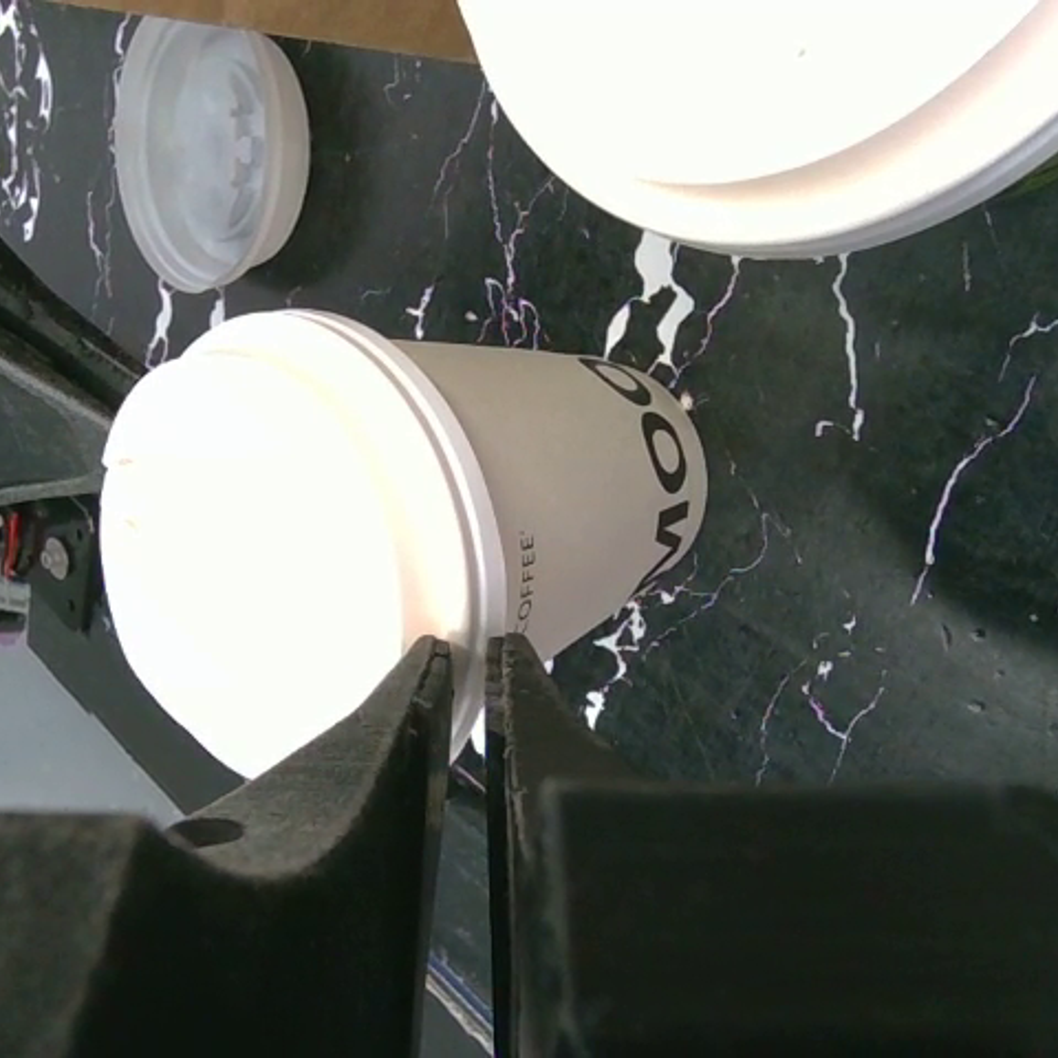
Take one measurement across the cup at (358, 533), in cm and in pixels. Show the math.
True span: about 13.6 cm
Edge pixels: (104, 561), (703, 497)
Apparent span = sqrt((703 - 104)^2 + (561 - 497)^2) = 602 px
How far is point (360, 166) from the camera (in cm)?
29.1
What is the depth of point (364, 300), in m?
0.300
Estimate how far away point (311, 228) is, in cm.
30.8
